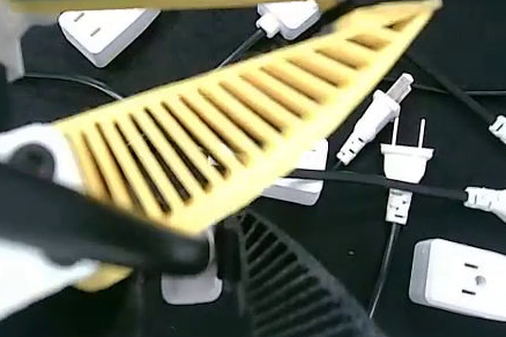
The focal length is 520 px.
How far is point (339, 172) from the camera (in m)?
0.249
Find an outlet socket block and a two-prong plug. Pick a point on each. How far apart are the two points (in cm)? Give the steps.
Outlet socket block: pixel (469, 279), depth ≈ 23.9 cm
Two-prong plug: pixel (400, 152), depth ≈ 26.1 cm
Difference in the image plane ≈ 6.2 cm
Depth difference = 26.1 − 23.9 = 2.2 cm
Straight-line distance = √(difference in the image plane² + depth difference²) = √(6.2² + 2.2²) = 6.6 cm
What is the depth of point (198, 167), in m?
0.070
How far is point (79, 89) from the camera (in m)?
0.276
